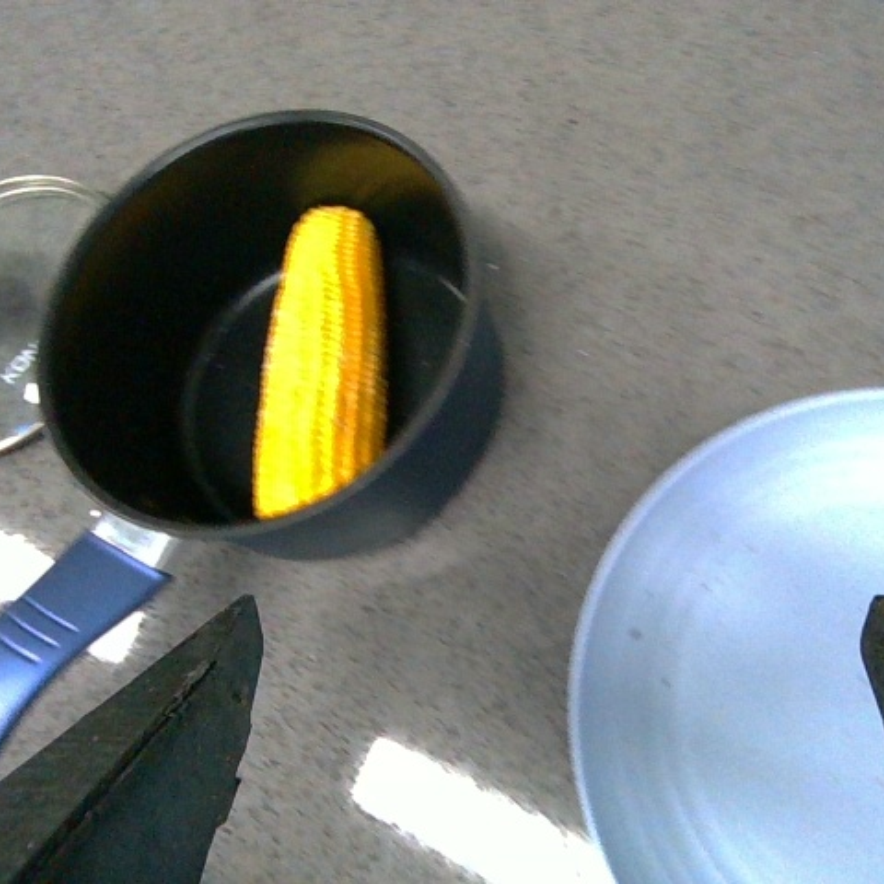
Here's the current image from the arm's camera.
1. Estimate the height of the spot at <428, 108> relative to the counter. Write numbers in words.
zero centimetres
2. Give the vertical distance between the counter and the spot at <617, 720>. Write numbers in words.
two centimetres
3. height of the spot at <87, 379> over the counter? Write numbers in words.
seven centimetres
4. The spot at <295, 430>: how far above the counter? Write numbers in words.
five centimetres
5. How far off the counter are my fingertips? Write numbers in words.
nineteen centimetres
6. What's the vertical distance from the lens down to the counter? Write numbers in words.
twenty-nine centimetres
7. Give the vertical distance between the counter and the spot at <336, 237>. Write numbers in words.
four centimetres
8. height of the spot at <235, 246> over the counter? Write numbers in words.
three centimetres
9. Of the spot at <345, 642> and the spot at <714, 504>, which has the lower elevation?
the spot at <345, 642>
